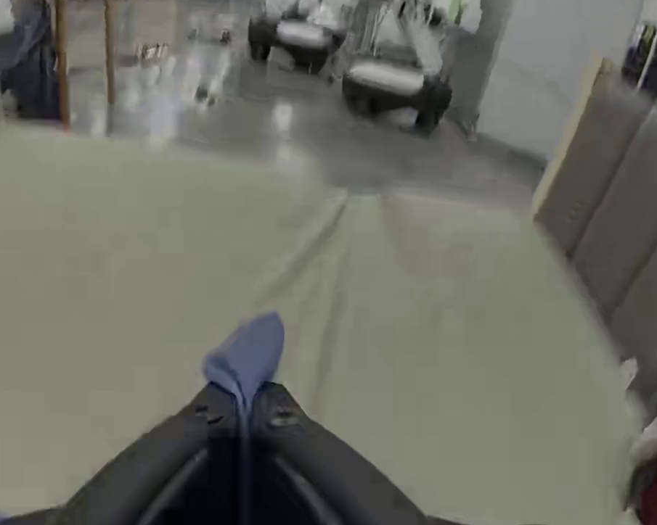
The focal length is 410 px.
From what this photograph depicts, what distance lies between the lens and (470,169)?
7.646 feet

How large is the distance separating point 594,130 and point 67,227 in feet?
3.031

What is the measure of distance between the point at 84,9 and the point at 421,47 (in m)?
4.311

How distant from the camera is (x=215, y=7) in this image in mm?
5016

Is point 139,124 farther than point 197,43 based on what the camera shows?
No

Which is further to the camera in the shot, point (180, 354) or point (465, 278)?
point (465, 278)

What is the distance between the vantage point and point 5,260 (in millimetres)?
401

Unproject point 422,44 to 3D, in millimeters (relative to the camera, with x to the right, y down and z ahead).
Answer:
(648, -1349, 2352)

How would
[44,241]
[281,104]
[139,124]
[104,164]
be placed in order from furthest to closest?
[281,104]
[139,124]
[104,164]
[44,241]

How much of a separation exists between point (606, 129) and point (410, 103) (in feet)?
6.238

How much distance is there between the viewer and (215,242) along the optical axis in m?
0.546

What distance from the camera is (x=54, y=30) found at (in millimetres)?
1144

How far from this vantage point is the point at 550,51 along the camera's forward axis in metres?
2.269

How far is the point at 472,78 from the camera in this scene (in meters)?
2.718

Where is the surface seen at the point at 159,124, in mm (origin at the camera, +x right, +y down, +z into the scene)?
(-813, -667, 1804)

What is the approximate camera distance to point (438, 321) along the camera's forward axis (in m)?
0.545

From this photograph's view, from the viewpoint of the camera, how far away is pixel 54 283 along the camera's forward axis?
40.7 cm

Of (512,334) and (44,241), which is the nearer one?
(44,241)

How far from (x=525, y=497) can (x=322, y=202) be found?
0.529 metres

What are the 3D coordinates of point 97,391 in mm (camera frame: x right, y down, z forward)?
(-210, 129, 336)

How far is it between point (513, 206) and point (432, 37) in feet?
3.925

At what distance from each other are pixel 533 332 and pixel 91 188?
2.302ft

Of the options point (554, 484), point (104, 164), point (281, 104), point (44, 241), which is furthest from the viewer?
point (281, 104)
